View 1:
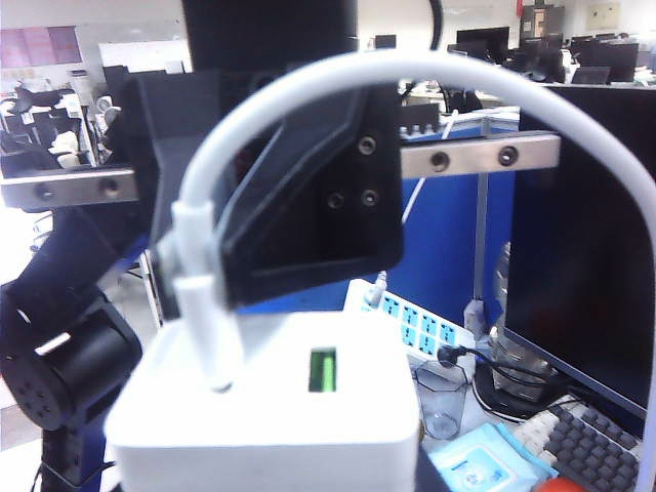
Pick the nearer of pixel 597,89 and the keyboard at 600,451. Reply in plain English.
Pixel 597,89 is the nearer one.
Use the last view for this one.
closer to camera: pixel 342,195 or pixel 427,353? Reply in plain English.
Pixel 342,195 is closer.
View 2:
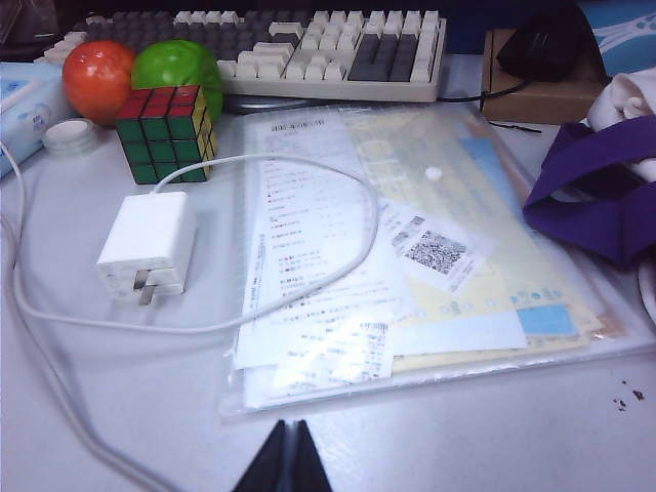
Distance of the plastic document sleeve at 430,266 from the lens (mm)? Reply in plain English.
277 mm, roughly.
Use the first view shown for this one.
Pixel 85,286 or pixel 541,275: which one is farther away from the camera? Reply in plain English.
Looks like pixel 541,275.
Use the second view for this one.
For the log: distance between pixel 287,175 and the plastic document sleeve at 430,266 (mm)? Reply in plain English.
About 144 mm, straight-line.
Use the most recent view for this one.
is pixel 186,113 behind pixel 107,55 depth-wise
No
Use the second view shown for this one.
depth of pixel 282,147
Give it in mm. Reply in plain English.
397 mm or so.
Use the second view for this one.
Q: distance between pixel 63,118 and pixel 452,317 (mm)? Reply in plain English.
approx 407 mm
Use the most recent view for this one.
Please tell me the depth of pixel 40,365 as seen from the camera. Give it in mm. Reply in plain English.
Estimated at 252 mm.
